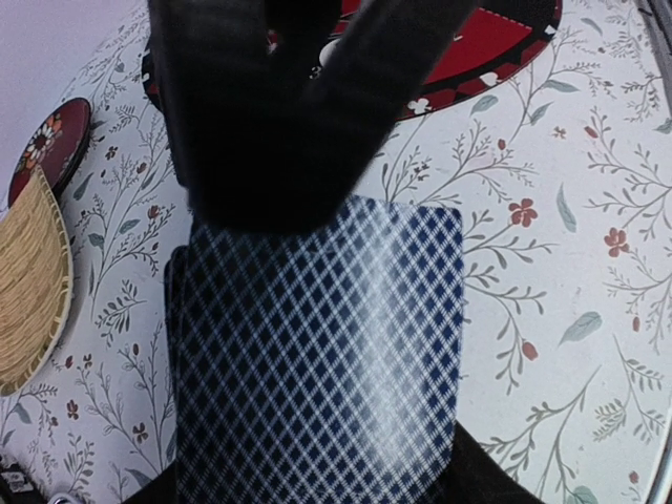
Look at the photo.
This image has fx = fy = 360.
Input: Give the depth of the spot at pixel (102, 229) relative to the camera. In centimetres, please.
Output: 26.0 centimetres.
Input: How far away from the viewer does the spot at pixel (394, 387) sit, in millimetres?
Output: 69 millimetres.
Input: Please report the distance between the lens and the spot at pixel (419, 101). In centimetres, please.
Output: 22.5 centimetres.
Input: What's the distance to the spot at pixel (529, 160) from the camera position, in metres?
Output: 0.195 metres.
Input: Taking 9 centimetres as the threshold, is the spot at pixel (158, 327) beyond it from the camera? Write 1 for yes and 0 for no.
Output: 1
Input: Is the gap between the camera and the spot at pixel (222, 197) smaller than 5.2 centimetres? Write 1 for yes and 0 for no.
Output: 1
